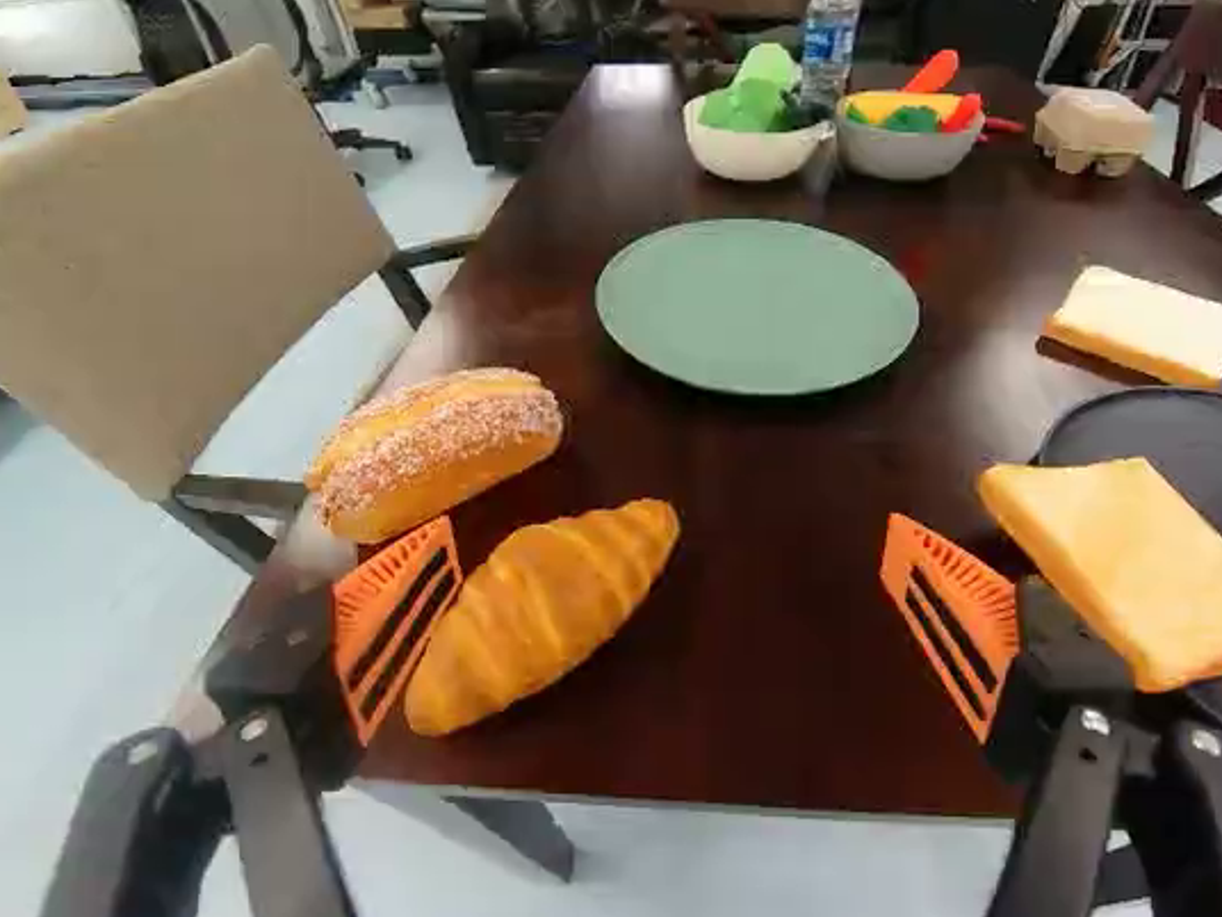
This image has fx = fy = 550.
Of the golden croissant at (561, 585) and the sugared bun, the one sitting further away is the sugared bun.
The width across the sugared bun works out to 67 millimetres.
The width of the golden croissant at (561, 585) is 58 millimetres.
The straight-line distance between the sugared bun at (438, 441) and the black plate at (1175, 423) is 441 millimetres.
